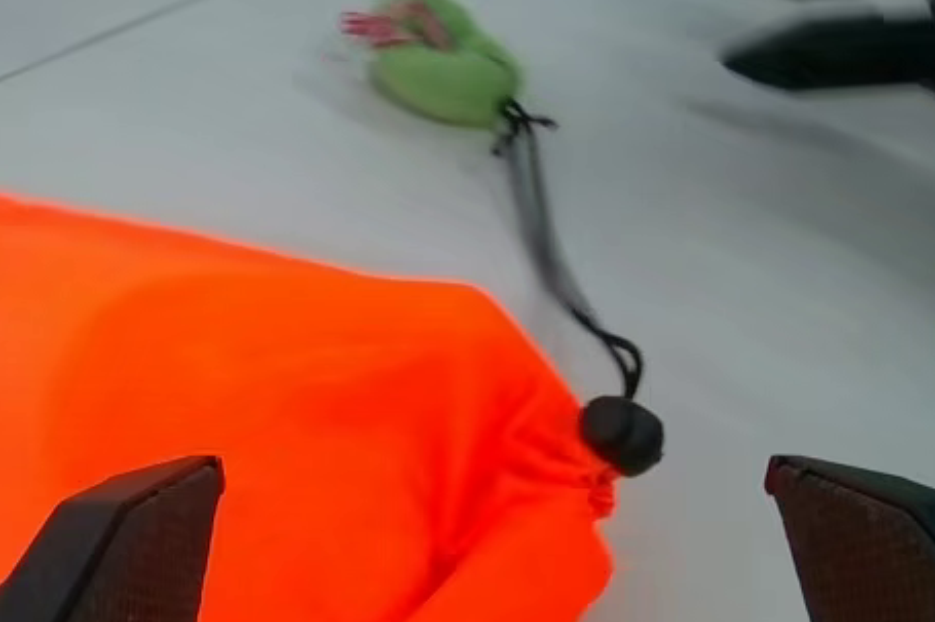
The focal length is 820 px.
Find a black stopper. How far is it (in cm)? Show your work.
Position in the image: (623, 434)
Opposite edges: (588, 406), (658, 460)
Size in the image = √((658 - 588)² + (460 - 406)²) = 88 px
Physical size ≈ 1.7 cm
Depth = focal length · physical size / size in the image = 820 · 1.7 / 88 = 15.8 cm
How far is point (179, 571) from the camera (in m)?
0.088
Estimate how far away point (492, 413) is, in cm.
16.1
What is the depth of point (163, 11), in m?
0.331
